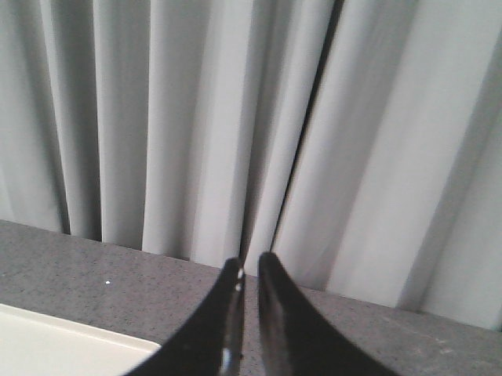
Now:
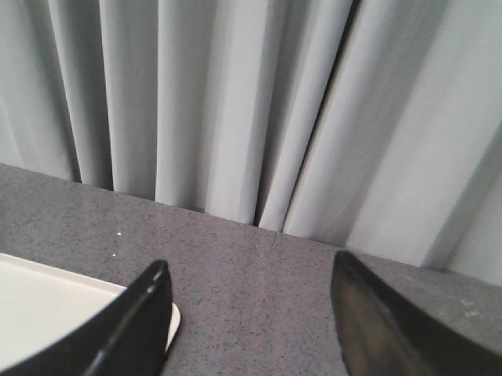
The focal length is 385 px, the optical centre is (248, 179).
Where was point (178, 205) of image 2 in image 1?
[165, 254]
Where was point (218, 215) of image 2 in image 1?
[203, 262]
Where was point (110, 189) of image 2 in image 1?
[99, 240]
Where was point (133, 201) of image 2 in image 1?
[121, 251]
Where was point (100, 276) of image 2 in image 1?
[89, 322]
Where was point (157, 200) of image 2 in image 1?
[144, 250]
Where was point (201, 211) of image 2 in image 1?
[187, 260]
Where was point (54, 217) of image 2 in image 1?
[44, 267]
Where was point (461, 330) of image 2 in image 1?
[436, 366]
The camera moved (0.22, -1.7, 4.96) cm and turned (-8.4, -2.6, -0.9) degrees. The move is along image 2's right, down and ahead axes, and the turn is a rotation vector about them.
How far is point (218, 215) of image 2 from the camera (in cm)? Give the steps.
Match in image 1: (203, 262)
Lens distortion: small
Without the rotation = (203, 262) rotated by (8.4, 2.6, 0.9) degrees = (221, 204)
Shift in y = 204 − 215 = -11 px
Pixels from centre = 204 − 179 = 25 px
Depth = (focal length × move down − pixels from centre × move ahead) ÷ shift = (385 × (-1.7) − 25 × 4.96) ÷ (-11) = (-654.5 − 124) ÷ (-11) = -778.5 ÷ (-11) = 70.8 cm
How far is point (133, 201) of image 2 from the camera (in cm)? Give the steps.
Match in image 1: (121, 251)
Lens distortion: small
Without the rotation = (121, 251) rotated by (8.4, 2.6, 0.9) degrees = (141, 191)
Shift in y = 191 − 201 = -10 px
Pixels from centre = 191 − 179 = 12 px
Depth = (focal length × move down − pixels from centre × move ahead) ÷ shift = (385 × (-1.7) − 12 × 4.96) ÷ (-10) = (-654.5 − 59.52) ÷ (-10) = -714.02 ÷ (-10) = 71.4 cm
